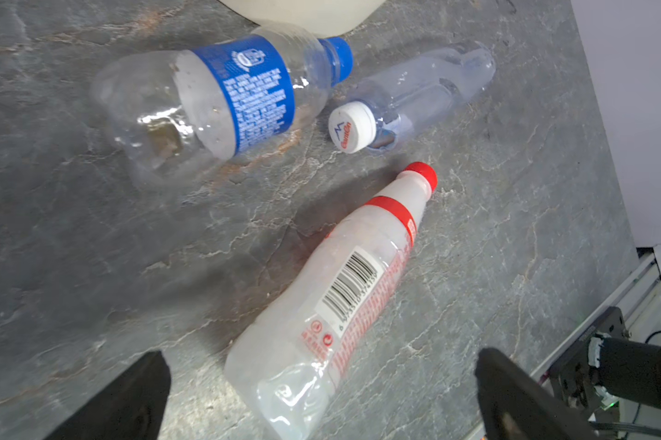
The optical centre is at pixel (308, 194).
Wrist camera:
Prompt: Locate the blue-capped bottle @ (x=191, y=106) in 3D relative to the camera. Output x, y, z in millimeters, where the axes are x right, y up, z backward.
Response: -57, 38, -144

